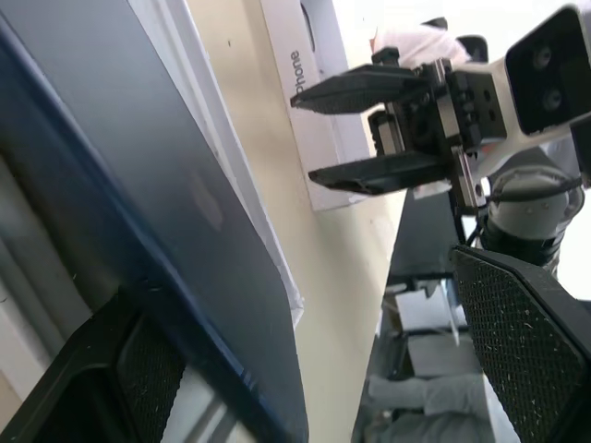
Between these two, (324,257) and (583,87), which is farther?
(324,257)

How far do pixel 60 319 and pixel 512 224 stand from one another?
305 millimetres

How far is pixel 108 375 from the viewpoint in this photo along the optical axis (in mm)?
57

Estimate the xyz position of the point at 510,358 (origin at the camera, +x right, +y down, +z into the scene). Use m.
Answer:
(0.043, 0.027, 0.073)

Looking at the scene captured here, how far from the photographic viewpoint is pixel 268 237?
0.175 meters

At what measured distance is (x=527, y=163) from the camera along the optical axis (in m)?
0.258

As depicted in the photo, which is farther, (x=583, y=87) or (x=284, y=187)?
(x=284, y=187)

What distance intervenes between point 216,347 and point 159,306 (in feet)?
0.044

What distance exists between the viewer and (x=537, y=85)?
154mm

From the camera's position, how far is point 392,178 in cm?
16.7

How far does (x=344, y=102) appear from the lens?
0.172 metres

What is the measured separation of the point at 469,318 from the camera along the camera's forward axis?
0.092 m

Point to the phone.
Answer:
(139,184)

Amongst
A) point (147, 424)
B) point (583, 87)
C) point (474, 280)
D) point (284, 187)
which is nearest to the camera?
point (147, 424)

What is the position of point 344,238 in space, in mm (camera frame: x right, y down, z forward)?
(40, 12, 298)

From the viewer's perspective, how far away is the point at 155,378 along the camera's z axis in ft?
0.221

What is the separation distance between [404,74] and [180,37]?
102mm

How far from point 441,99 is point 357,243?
16.9 centimetres
